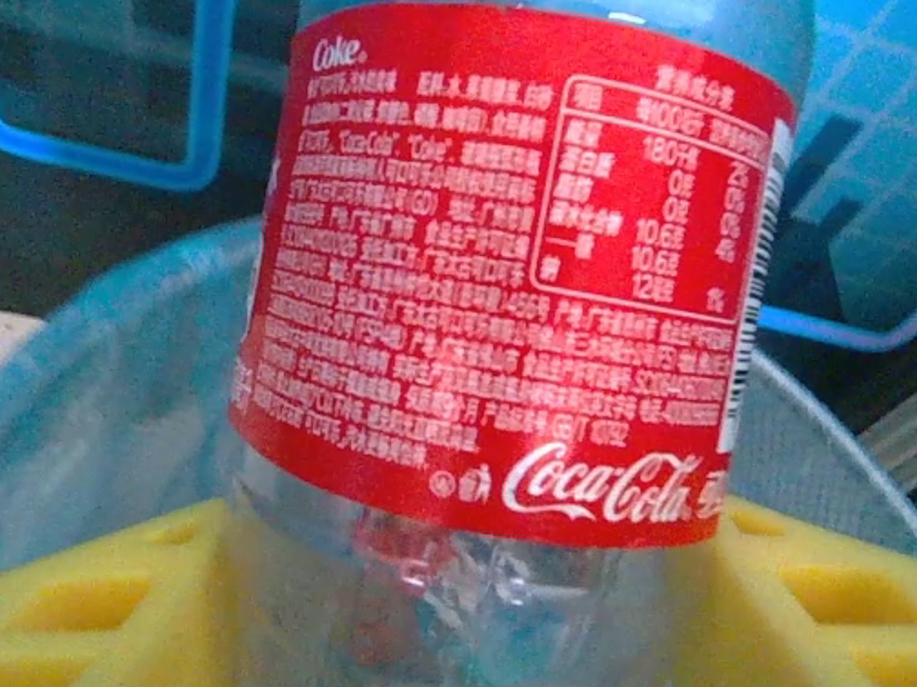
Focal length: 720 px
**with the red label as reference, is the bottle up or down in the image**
up

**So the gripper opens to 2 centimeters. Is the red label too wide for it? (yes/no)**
yes

